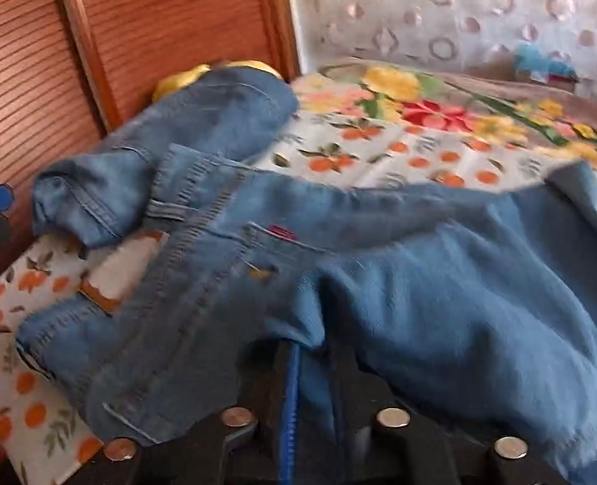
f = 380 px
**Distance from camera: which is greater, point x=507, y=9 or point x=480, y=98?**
point x=507, y=9

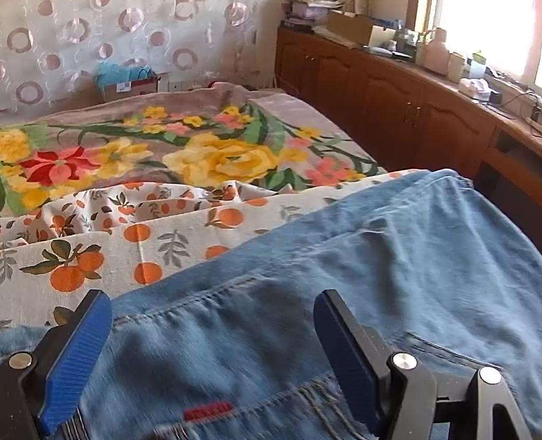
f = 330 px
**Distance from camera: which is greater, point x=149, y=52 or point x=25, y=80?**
point x=149, y=52

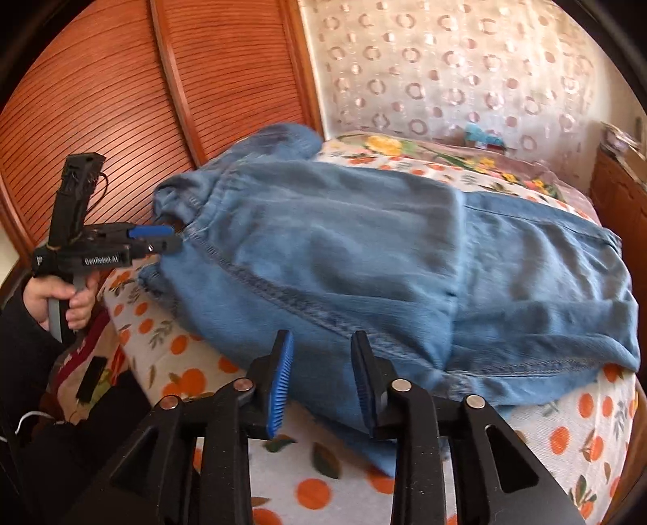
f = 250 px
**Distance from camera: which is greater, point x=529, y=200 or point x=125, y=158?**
point x=125, y=158

